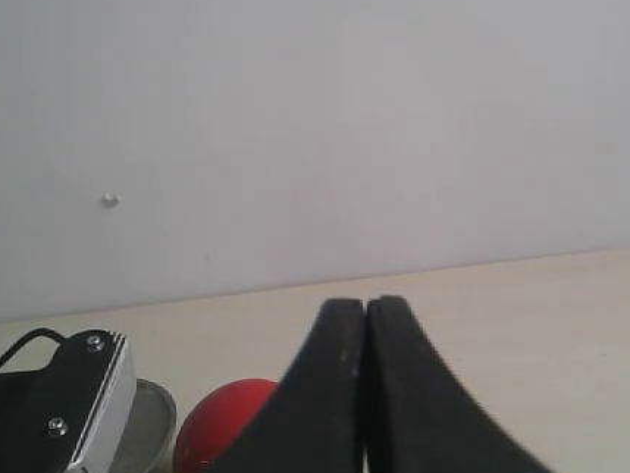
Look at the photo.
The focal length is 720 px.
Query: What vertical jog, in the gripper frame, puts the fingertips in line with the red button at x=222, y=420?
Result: Down 8.9 inches.
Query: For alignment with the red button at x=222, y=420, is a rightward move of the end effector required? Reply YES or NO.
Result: NO
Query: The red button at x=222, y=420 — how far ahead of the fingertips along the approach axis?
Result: Roughly 9.7 inches.
